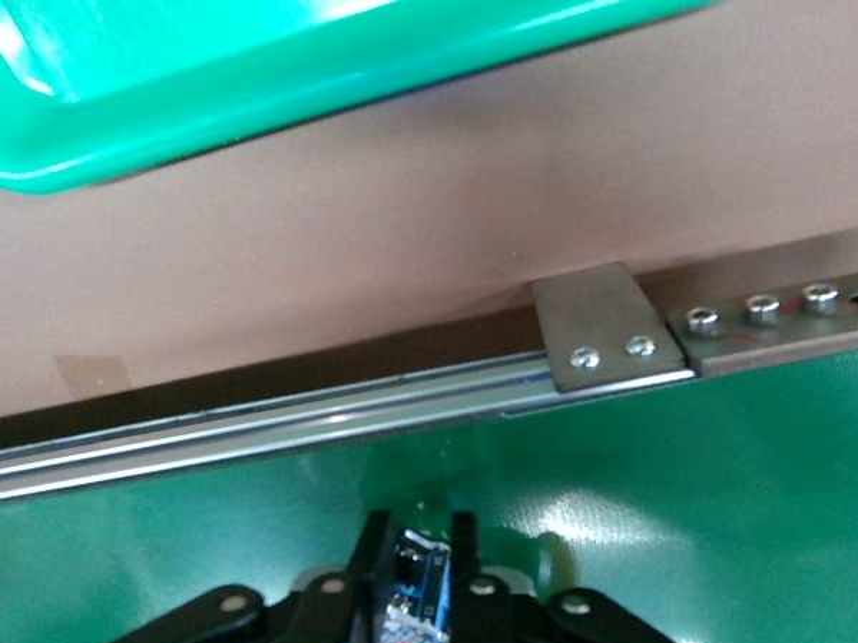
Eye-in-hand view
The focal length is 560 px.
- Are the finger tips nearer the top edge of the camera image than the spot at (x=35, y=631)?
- Yes.
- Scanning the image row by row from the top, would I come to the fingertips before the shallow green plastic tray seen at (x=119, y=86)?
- No.
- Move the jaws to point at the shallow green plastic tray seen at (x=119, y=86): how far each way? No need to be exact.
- Left: 97 mm / up: 139 mm.
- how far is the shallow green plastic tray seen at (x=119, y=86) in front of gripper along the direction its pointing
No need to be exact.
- 26 mm.
